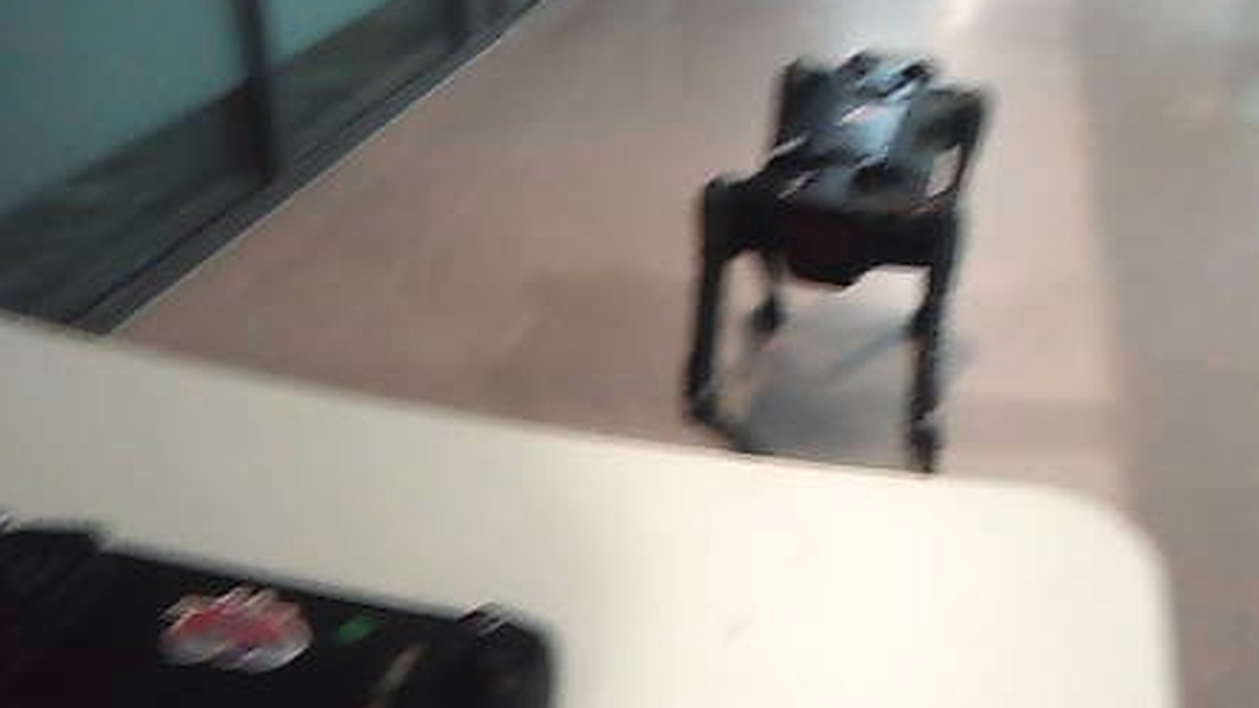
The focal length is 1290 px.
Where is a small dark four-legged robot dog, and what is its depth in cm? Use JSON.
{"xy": [855, 192], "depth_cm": 154.9}
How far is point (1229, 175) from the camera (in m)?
2.951
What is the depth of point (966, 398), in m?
2.040
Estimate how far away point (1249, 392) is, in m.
2.104
